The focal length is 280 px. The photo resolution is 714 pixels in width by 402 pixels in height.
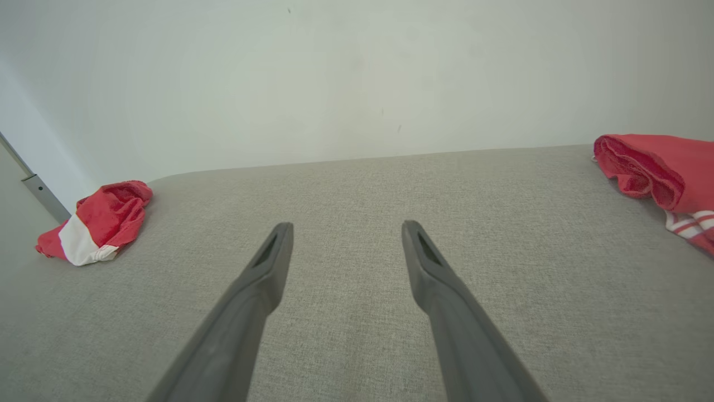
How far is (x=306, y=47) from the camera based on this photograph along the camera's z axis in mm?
541

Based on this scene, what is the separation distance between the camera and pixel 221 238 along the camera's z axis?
1.030ft

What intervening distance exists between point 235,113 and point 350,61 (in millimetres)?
315

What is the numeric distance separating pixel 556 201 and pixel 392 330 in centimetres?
20.9

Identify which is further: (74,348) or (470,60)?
(470,60)

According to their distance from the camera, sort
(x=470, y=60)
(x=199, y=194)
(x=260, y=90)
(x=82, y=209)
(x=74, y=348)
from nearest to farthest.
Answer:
(x=74, y=348), (x=82, y=209), (x=199, y=194), (x=470, y=60), (x=260, y=90)

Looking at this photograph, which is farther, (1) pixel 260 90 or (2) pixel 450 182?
(1) pixel 260 90

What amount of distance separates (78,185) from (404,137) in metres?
1.219

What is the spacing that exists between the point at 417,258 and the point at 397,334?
120 millimetres

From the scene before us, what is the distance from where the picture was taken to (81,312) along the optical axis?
266 millimetres

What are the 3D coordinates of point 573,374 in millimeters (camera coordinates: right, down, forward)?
(122, 98, 148)

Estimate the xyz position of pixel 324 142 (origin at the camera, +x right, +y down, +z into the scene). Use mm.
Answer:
(-74, -134, 644)

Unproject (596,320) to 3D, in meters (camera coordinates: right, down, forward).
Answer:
(0.152, 0.077, 0.167)

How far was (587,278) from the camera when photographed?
7.53 inches

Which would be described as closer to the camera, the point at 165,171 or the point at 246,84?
the point at 246,84

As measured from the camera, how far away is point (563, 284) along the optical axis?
191mm

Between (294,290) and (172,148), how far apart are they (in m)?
0.757

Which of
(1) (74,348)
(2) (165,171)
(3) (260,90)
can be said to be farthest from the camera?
(2) (165,171)

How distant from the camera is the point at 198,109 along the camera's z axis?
2.239 feet

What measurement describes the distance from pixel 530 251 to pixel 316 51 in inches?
20.27

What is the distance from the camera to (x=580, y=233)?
8.90 inches

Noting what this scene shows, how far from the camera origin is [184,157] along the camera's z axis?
779mm

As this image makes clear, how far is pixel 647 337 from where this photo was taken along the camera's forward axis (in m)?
0.153
